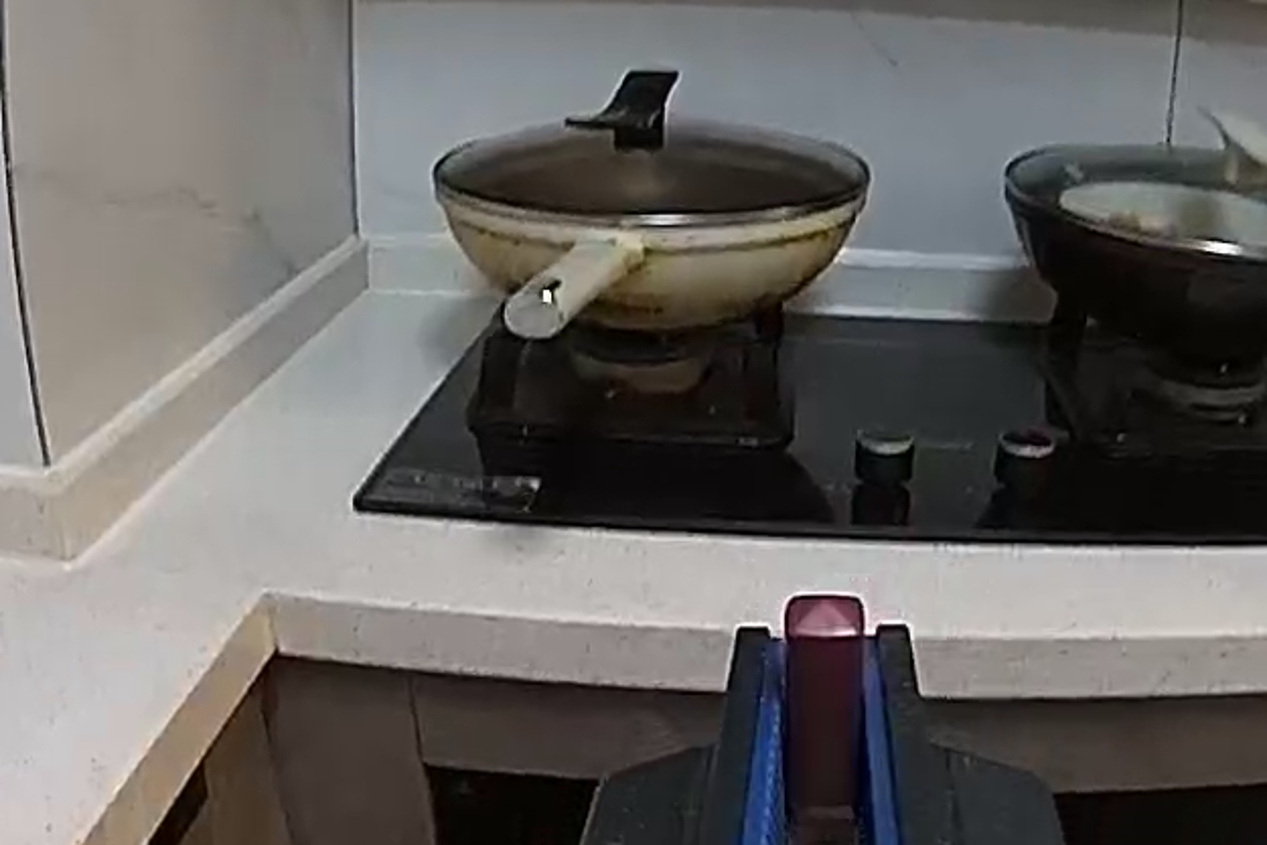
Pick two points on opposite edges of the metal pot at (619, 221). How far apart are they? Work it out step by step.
Real size: about 17.6 cm
Edge pixels: (614, 99), (714, 325)
Apparent size = sqrt((714 - 614)^2 + (325 - 99)^2) = 247 px
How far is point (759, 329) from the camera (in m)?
1.030
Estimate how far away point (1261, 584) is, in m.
0.711
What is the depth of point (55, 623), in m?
0.573
